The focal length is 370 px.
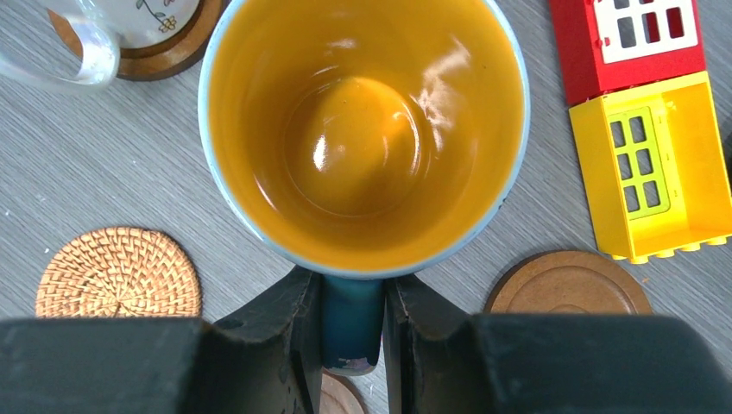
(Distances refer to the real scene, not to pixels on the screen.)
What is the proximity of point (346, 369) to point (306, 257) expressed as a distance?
0.153ft

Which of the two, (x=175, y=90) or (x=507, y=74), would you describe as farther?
(x=175, y=90)

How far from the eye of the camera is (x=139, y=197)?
0.779ft

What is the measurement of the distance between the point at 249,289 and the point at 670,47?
0.285 meters

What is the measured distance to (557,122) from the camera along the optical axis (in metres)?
0.247

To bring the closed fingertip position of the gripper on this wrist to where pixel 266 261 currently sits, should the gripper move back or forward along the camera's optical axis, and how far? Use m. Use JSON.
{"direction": "forward", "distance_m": 0.089}

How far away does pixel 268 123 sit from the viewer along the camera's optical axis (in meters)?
0.120

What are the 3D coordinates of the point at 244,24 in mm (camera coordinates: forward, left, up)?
(90, 28, 46)

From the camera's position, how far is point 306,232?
0.109 metres

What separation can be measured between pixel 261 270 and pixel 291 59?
0.157 m

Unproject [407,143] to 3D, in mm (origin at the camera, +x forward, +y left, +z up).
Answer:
(133, -17, 24)

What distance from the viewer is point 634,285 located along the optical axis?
0.235 metres

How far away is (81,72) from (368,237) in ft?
0.639

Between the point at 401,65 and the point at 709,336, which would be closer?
the point at 401,65

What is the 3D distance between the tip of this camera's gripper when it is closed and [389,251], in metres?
0.048

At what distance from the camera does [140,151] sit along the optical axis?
238 mm

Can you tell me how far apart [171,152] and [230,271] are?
8.6 cm

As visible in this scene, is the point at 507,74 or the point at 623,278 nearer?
the point at 507,74

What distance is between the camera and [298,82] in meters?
0.123

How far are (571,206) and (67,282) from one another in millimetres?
324

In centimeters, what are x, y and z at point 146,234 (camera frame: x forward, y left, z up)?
(23.2, 13.5, -1.4)

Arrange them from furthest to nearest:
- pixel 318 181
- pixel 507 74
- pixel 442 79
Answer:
pixel 318 181 → pixel 442 79 → pixel 507 74

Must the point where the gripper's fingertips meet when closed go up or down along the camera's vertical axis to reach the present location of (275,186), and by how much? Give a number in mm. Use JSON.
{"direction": "up", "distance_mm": 26}

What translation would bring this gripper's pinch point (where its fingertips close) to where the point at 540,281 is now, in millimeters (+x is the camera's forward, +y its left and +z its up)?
(86, -116, -26)

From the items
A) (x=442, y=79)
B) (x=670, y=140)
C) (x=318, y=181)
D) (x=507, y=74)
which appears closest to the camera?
(x=507, y=74)

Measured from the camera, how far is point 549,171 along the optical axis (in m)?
0.246

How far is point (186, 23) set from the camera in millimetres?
224
